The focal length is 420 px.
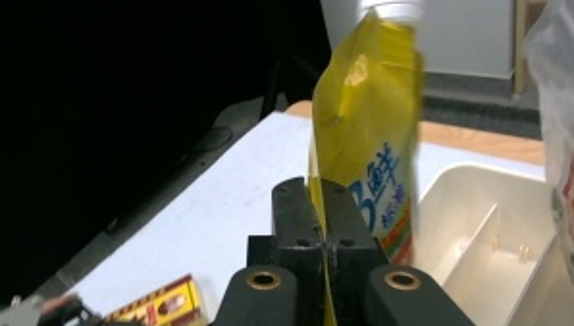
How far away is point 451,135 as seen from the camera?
541mm

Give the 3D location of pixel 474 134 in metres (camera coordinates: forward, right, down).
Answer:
(0.532, 0.233, -0.035)

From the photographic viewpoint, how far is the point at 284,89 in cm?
170.5

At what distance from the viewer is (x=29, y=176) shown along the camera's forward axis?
1313mm

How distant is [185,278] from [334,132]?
368 mm

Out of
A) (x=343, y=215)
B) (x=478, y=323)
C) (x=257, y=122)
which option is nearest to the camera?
(x=343, y=215)

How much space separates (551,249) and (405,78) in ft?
0.82

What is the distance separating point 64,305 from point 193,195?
11.01 inches

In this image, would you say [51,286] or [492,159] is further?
[51,286]

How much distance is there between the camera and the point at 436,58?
1.58 meters

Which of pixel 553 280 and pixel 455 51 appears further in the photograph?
pixel 455 51

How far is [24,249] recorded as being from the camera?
137.4 cm

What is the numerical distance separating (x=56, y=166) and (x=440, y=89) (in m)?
1.41

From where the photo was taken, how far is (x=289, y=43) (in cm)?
155.9

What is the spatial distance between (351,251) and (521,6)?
4.878 ft

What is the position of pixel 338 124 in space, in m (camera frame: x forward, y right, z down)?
(0.121, 0.014, -0.011)

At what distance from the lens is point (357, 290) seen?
0.08 m

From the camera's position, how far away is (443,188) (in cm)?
35.3

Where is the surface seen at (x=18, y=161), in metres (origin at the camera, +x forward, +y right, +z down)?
(1.272, -0.844, -0.006)

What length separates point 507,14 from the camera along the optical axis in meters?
1.34

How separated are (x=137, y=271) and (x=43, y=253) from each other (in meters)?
1.16

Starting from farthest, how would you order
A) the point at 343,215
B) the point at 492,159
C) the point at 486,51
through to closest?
the point at 486,51 → the point at 492,159 → the point at 343,215

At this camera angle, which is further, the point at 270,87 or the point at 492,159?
the point at 270,87
